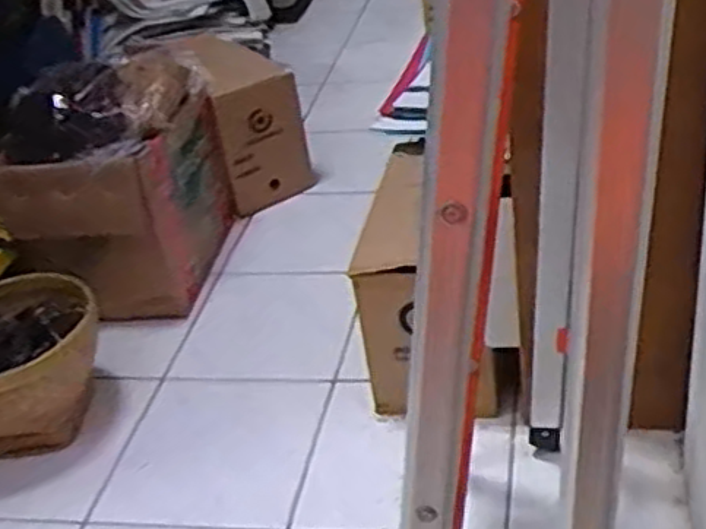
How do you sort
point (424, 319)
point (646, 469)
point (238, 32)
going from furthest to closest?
point (238, 32), point (646, 469), point (424, 319)

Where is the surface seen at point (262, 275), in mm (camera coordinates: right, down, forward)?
(-171, 21, 1701)

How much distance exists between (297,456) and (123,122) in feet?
2.118

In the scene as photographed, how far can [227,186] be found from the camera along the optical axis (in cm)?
179.1

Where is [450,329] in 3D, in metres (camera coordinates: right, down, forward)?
(0.062, 0.041, 0.557)

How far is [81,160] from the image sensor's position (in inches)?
59.17

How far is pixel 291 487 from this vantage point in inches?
49.81

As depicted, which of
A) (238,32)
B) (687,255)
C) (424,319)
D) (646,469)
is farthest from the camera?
(238,32)

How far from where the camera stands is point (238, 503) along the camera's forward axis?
4.148ft

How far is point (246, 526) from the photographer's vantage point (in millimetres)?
1236

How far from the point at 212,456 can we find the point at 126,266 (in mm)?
398

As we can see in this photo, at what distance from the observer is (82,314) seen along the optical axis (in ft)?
4.510

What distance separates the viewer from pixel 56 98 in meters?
1.482

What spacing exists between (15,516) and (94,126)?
631mm

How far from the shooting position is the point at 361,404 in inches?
53.63

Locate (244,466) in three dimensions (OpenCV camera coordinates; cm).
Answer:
(-15.8, 29.9, 132.5)

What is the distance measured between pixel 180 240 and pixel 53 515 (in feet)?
1.710

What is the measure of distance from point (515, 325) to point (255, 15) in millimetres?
1290

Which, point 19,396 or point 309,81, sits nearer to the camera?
point 19,396

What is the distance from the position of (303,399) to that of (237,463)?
5.77 inches

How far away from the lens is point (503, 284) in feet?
3.852

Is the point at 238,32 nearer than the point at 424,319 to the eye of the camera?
No

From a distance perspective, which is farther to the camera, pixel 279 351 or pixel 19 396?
pixel 279 351
